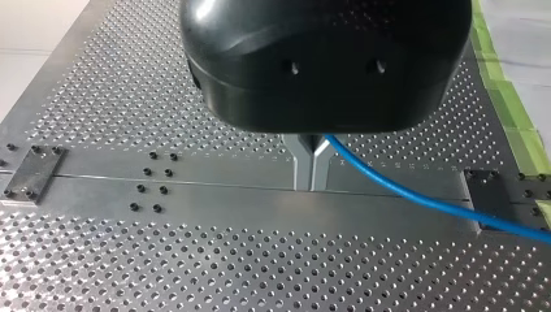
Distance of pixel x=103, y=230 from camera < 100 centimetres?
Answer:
Yes
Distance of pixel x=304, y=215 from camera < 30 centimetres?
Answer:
No
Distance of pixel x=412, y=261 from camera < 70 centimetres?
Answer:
Yes
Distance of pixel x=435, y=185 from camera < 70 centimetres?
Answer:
Yes
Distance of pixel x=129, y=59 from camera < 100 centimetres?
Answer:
Yes
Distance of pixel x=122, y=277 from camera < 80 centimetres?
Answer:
Yes
